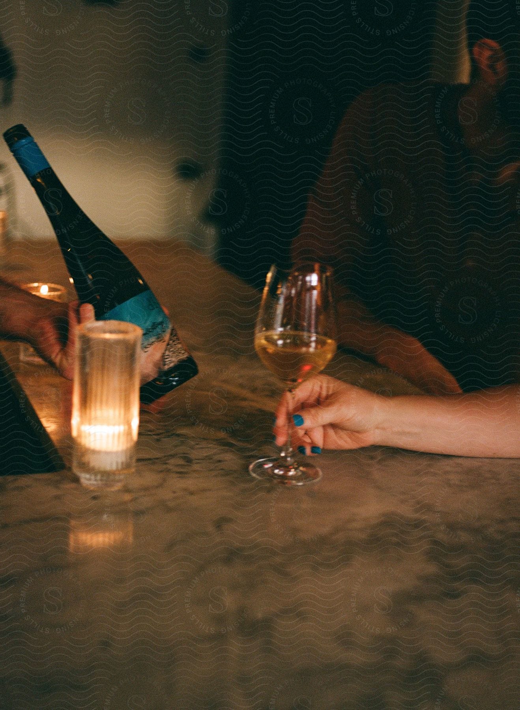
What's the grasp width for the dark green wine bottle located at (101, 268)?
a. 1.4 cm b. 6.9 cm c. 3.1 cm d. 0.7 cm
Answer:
b. 6.9 cm
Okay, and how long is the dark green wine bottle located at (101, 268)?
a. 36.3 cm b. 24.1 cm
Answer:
a. 36.3 cm
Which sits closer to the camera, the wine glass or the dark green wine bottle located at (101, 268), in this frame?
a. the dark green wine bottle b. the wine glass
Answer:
b. the wine glass
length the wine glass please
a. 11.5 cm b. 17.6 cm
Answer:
b. 17.6 cm
